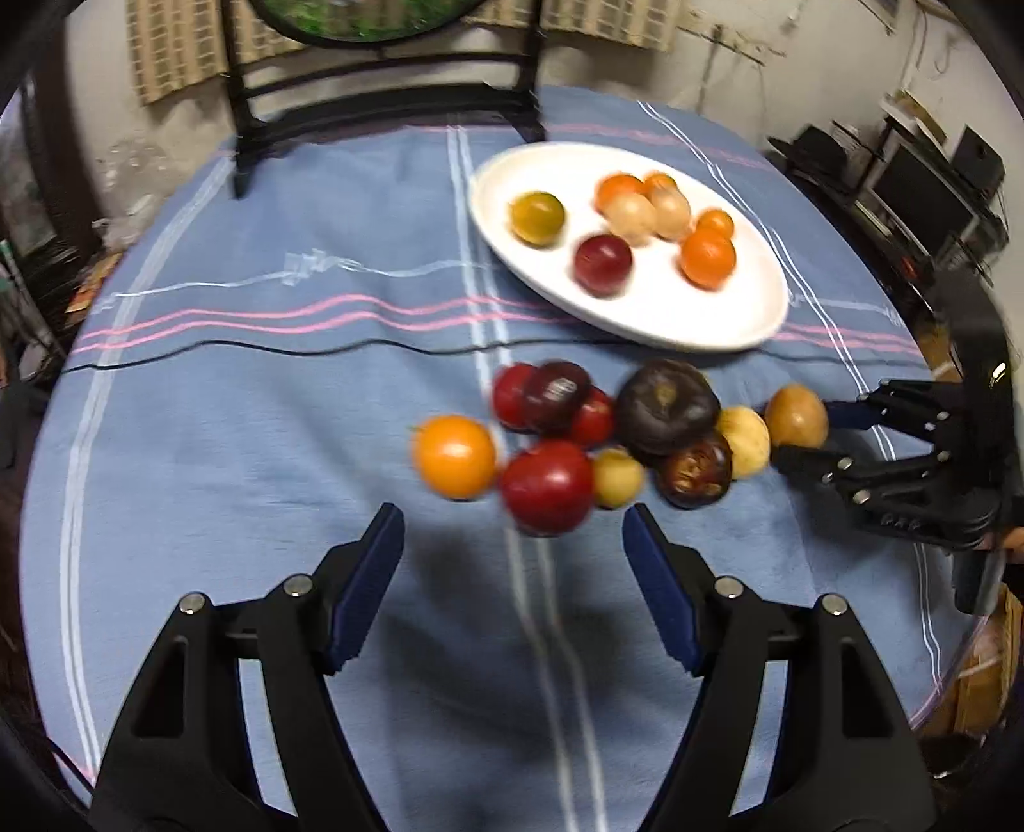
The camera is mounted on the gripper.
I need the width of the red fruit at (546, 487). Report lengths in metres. Somewhere near 0.040 metres.
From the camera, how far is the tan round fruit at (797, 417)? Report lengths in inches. Roughly 7.1 inches.
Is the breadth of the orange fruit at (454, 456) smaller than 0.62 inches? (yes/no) No
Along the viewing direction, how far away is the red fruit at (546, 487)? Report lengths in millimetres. About 153 millimetres from the camera.
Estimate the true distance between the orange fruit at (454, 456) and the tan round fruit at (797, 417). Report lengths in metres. Approximately 0.187 metres.
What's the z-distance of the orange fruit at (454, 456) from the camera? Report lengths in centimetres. The depth is 16.2 centimetres.
